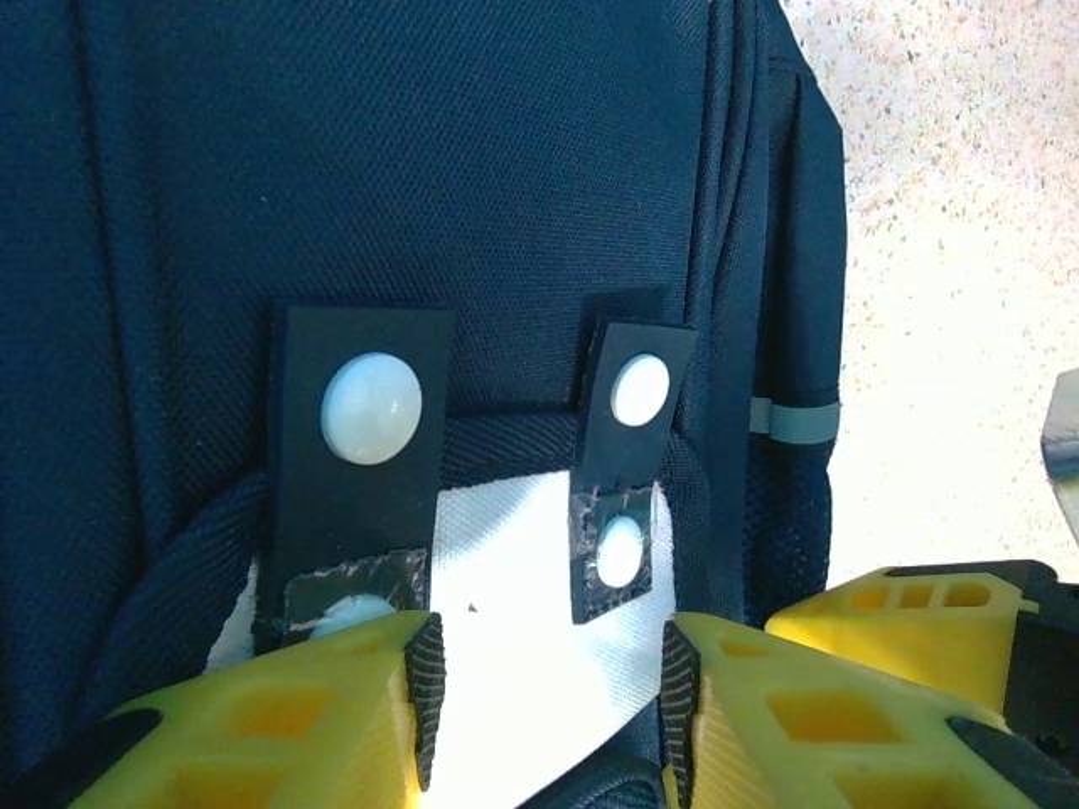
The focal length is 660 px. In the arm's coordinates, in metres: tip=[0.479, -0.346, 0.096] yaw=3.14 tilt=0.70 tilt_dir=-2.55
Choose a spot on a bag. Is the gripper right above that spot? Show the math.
Bag: at (548, 172)
Where the gripper would land: (494, 607)
Gap right in the picture ≈ 0.008 m
Gap up in the picture ≈ 0.068 m
Picture right, in the arm's axes = (cos(yaw), sin(yaw)) = (cos(3.14), sin(3.14)) = (-1.000, 0.002)
Picture up, in the arm's axes = (-sin(yaw), cos(yaw)) = (-0.002, -1.000)
Move = gap right × picture right + gap up × picture up = 0.008 × (-1.000, 0.002) + 0.068 × (-0.002, -1.000) = (-0.008, -0.068) m
New position = tip + move = (0.479, -0.346) + (-0.008, -0.068) = (0.471, -0.414) m
Length of the move = √((-0.008)² + (-0.068)²) = 0.068 m
Lined up (within 0.02 m)? 0.068 ≥ 0.02, so no
